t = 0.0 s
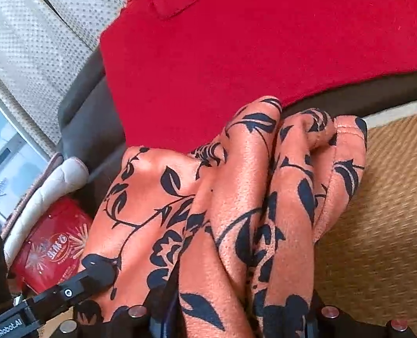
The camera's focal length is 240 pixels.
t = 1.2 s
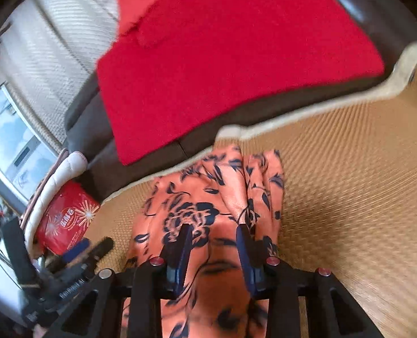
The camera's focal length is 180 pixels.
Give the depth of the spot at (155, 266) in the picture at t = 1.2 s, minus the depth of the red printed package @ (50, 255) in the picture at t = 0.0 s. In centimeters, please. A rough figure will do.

-48 cm.

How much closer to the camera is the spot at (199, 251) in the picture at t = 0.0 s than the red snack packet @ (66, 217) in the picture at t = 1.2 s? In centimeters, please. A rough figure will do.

42 cm.

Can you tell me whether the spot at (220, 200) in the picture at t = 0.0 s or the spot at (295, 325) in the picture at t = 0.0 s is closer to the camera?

The spot at (295, 325) in the picture at t = 0.0 s.

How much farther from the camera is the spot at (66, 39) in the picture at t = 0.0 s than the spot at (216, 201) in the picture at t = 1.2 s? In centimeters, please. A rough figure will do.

54 cm.

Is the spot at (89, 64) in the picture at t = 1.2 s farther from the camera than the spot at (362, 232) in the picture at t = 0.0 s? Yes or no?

Yes.

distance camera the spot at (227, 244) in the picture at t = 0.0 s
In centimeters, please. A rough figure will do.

9 cm.

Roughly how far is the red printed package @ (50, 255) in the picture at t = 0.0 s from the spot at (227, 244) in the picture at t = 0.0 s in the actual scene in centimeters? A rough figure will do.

70 cm.

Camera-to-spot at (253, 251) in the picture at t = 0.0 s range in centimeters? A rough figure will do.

9 cm.

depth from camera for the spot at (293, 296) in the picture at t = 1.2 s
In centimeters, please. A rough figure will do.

5 cm.

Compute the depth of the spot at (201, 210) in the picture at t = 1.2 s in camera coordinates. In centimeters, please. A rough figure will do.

20 cm.

